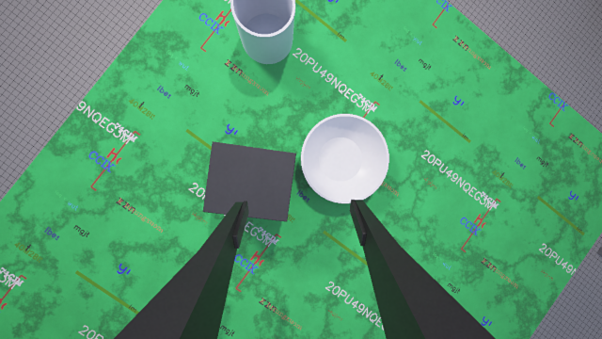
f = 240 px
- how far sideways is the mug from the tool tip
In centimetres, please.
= left 4.7
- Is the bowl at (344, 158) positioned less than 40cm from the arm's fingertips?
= Yes.
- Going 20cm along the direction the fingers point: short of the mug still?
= Yes.
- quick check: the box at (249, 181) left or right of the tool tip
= left
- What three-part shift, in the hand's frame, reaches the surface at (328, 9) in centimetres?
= right 4.9, up 13.6 and forward 31.5
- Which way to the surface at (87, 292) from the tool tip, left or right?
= left
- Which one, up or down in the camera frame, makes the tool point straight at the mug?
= up
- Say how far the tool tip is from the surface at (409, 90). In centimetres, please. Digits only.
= 32.0
